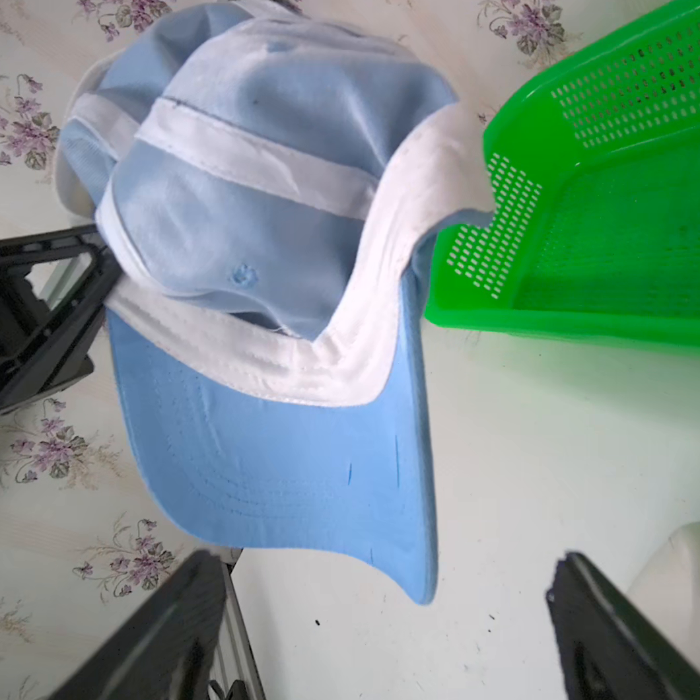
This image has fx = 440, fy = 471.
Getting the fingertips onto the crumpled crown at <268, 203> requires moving 1.4 inches to the left, 2.2 inches up and 3.1 inches forward.
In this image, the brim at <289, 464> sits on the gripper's left.
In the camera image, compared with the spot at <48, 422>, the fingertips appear lower.
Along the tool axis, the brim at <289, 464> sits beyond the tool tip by 3.4 inches.
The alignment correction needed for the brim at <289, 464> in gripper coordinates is 1.6 inches to the left and 2.1 inches down.
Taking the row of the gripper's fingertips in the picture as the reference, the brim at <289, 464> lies above it.
